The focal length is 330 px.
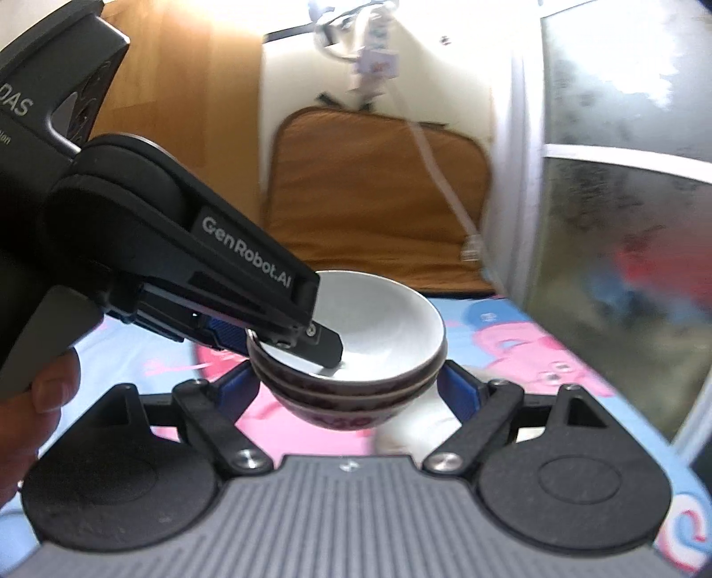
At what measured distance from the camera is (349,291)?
16.5 centimetres

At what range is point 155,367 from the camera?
10.50 inches

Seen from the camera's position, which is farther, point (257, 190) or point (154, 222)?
point (257, 190)

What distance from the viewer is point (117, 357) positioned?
27.3 cm

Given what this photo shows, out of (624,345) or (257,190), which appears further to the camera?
(257,190)

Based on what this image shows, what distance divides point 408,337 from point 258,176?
16.77 inches

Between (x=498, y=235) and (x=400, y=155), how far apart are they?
236 mm

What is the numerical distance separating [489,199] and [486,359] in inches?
14.73

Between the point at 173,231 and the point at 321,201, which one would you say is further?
the point at 321,201

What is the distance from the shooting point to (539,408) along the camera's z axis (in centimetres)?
7.8

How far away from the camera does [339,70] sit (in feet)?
1.466

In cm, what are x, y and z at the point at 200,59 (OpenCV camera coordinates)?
(-22.8, -35.5, 39.4)

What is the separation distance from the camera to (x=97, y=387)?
22.4cm

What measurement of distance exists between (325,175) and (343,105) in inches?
4.79

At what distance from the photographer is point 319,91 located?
456mm

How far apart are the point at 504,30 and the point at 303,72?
0.385 m

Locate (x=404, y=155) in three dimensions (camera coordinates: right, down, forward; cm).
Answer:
(9.2, -20.3, 48.8)

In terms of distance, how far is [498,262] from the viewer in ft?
1.882

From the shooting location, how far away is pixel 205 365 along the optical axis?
279 mm

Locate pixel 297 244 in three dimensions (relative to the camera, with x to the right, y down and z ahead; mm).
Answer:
(-75, -64, 514)

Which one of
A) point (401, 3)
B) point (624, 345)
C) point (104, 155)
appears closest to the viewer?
point (104, 155)

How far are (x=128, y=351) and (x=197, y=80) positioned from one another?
40.6 centimetres

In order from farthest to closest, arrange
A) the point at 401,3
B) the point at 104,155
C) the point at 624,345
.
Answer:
1. the point at 401,3
2. the point at 624,345
3. the point at 104,155
